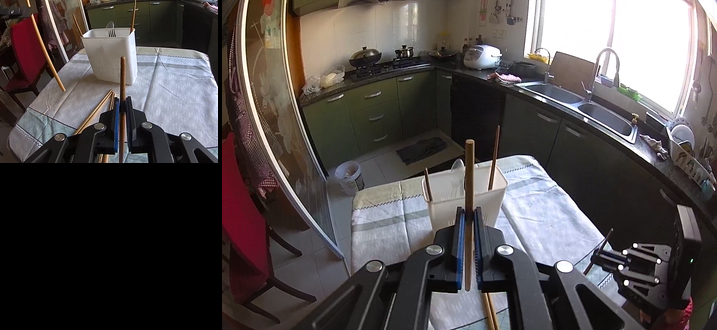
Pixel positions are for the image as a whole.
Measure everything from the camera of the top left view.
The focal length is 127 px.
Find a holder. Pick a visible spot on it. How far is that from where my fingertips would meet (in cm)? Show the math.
Where the fingertips would meet: pixel (121, 106), depth: about 12.9 cm
Holder: pixel (111, 57), depth: about 33.3 cm
Forward = object depth - fingertip depth = 33.3 - 12.9 = 20.4 cm
Right of the fingertips: about -2.4 cm
Down from the fingertips: about -7.4 cm
Straight-line distance = sqrt(forward^2 + right^2 + down^2) = sqrt(20.4^2 + (-2.4)^2 + (-7.4)^2) = 21.8 cm
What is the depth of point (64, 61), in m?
1.062
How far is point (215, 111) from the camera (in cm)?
24.7
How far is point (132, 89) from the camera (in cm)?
36.7
